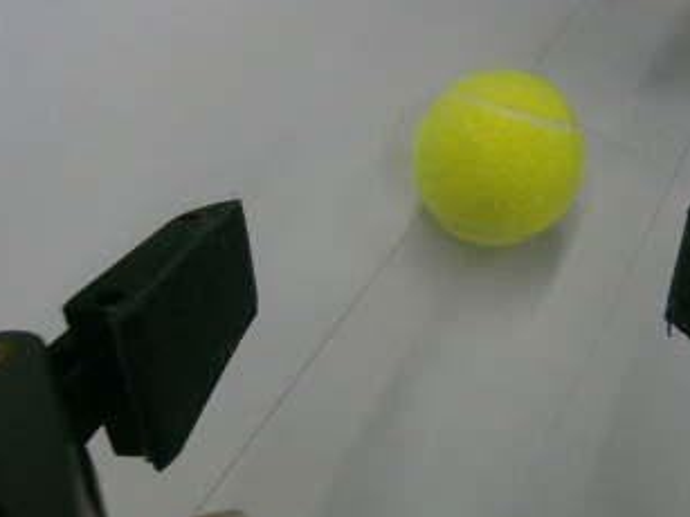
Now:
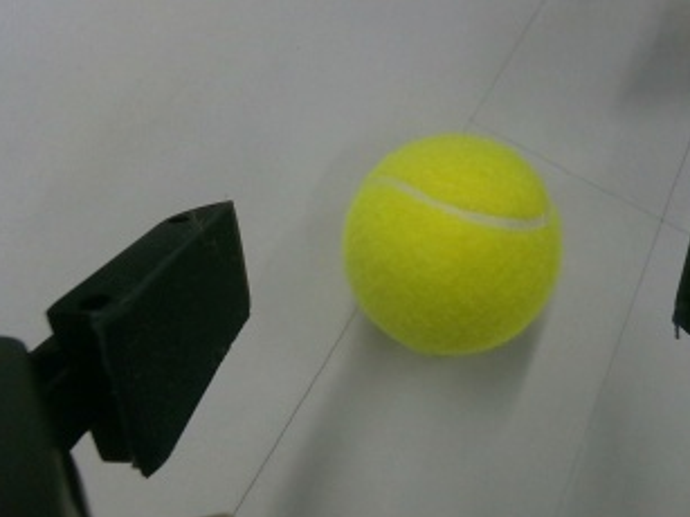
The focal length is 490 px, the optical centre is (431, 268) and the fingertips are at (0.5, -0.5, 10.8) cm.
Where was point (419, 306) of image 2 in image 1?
[472, 181]
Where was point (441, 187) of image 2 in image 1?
[493, 94]
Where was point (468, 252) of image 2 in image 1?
[511, 138]
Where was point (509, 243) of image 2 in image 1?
[542, 135]
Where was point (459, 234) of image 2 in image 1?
[505, 124]
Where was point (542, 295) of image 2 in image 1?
[567, 188]
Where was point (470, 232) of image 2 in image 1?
[513, 123]
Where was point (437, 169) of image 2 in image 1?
[490, 84]
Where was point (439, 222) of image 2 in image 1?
[490, 116]
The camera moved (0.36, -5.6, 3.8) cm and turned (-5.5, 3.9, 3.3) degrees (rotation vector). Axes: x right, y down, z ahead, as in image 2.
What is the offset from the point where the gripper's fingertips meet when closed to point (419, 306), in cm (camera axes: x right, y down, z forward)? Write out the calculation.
In image 1: (472, 181)
Lens distortion: small
Without the rotation = (472, 181) rotated by (5.5, -3.9, -3.3) degrees = (433, 131)
Parallax in y = 131 − 306 = -175 px
Pixels from centre = 131 − 268 = -137 px
Depth = (focal length × move down − pixels from centre × move ahead) / parallax = (490 × (-5.6) − (-137) × 3.8) / (-175) = (-2744 − (-520.6)) / (-175) = -2223.4 / (-175) = 12.7 cm
Right of the camera = (x − centre x) × depth / focal length = (419 − 431) × 12.7 / 490 = -0.3 cm
Down from the camera = (y − centre y) × depth / focal length = (306 − 268) × 12.7 / 490 = 1.0 cm
Offset = (right, down, depth) − fingertips = (-0.3, 1.0, 12.7) − (0.5, -0.5, 10.8) = (-0.8, 1.5, 1.9) cm
Would closing now pinch that exact spot? no
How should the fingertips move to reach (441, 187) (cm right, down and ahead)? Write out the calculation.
In image 1: (493, 94)
Lens distortion: small
Without the rotation = (493, 94) rotated by (5.5, -3.9, -3.3) degrees = (449, 38)
Parallax in y = 38 − 187 = -149 px
Pixels from centre = 38 − 268 = -230 px
Depth = (focal length × move down − pixels from centre × move ahead) / parallax = (490 × (-5.6) − (-230) × 3.8) / (-149) = (-2744 − (-874)) / (-149) = -1870 / (-149) = 12.6 cm
Right of the camera = (x − centre x) × depth / focal length = (441 − 431) × 12.6 / 490 = 0.3 cm
Down from the camera = (y − centre y) × depth / focal length = (187 − 268) × 12.6 / 490 = -2.1 cm
Offset = (right, down, depth) − fingertips = (0.3, -2.1, 12.6) − (0.5, -0.5, 10.8) = (-0.2, -1.6, 1.8) cm
Would closing now pinch that exact spot? no
